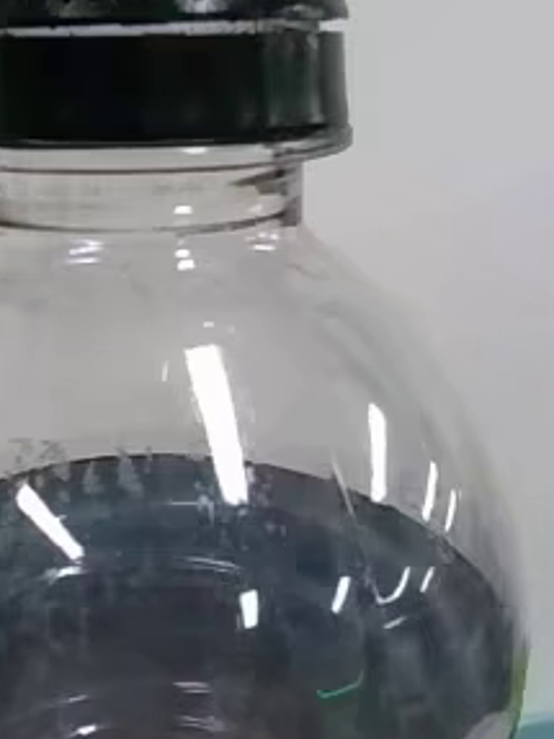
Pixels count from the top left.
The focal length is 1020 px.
**Depth of the surface at (534, 274) from the viewer? No need to be exact.**
0.41 m

**Do you think the surface at (544, 348) or the surface at (403, 132) is closer to the camera?**
the surface at (403, 132)

**Range to the surface at (421, 132)? No need to be exact.**
0.37 m

**Any idea how far the surface at (452, 93) is from the surface at (544, 348)? No need to be exact.**
0.11 m

**camera to the surface at (452, 93) distance pls
No need to be exact.**
0.38 m

**Does the surface at (534, 341) sit beyond the 0.2 m mark from the camera?**
yes

**How much distance separates the camera from the surface at (493, 155)? No need to be exact.**
0.39 m

